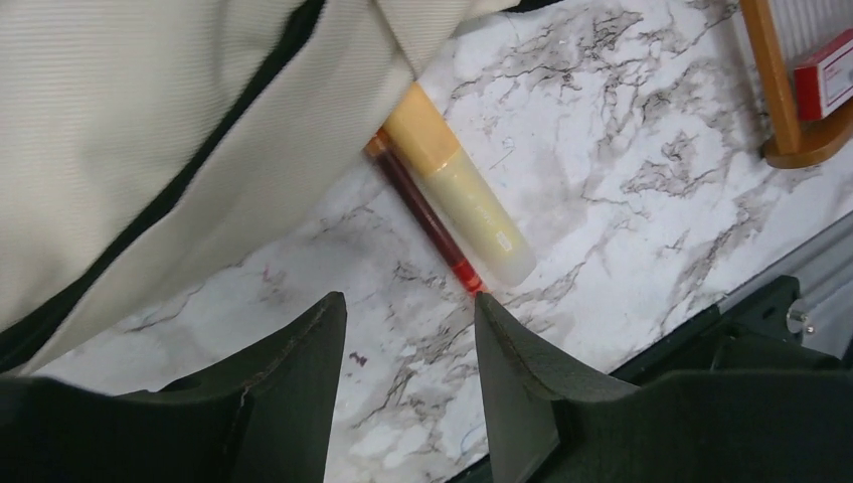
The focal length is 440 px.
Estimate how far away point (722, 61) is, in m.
0.289
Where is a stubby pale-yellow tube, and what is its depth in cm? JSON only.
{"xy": [415, 126], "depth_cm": 18.6}
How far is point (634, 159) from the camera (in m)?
0.267
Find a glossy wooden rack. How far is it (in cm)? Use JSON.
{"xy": [804, 145], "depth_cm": 29.4}
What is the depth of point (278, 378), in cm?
7.9
